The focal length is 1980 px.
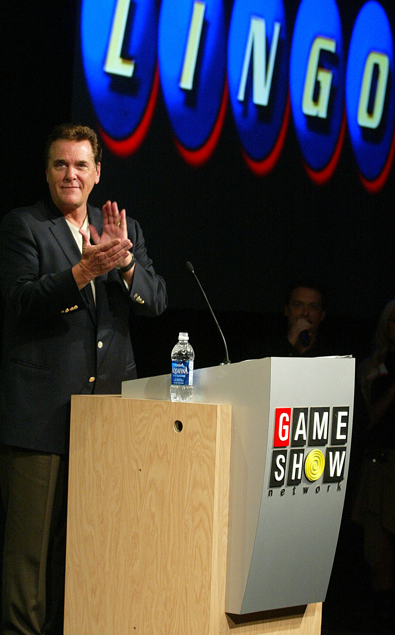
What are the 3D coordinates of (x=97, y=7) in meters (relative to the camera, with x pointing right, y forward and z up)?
(-0.46, 9.07, 1.42)

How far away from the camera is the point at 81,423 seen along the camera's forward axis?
6.06 metres

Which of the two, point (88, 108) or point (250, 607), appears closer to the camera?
point (250, 607)

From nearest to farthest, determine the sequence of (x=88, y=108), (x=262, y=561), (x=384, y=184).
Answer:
(x=262, y=561), (x=88, y=108), (x=384, y=184)

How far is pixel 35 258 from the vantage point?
626cm

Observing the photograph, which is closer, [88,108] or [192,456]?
[192,456]

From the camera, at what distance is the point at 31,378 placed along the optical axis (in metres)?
6.17

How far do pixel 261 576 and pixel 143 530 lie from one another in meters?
0.41

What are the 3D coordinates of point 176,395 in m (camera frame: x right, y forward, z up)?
(-0.06, 5.79, -0.23)

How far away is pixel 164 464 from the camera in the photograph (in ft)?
18.5

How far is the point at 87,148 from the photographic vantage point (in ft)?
20.8

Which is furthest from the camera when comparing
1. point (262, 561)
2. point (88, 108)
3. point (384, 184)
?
point (384, 184)

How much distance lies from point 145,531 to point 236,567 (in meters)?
0.34

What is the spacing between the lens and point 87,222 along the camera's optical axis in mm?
6589

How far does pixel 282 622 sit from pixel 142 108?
4.10 metres

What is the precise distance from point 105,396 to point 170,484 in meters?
0.55

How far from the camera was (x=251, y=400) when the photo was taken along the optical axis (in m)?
5.43

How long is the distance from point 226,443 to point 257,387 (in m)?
0.22

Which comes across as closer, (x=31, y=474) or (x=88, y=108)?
(x=31, y=474)

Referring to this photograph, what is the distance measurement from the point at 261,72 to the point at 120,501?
5062mm

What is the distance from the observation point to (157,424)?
5678 millimetres

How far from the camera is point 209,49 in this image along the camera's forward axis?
32.6 ft

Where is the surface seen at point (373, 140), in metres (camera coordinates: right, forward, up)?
(1.04, 11.74, 1.05)
